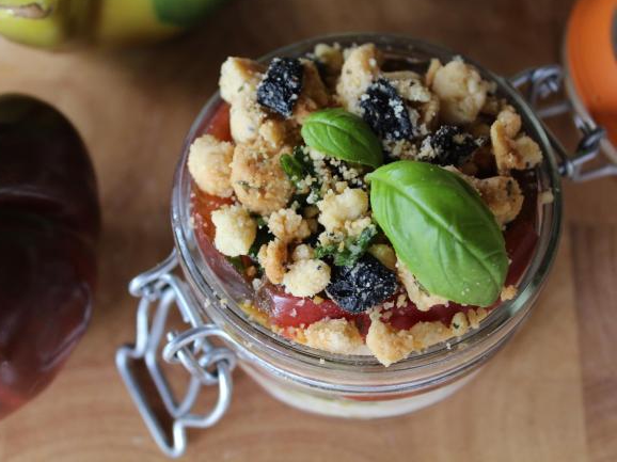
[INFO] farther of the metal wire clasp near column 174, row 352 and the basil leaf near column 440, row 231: metal wire clasp
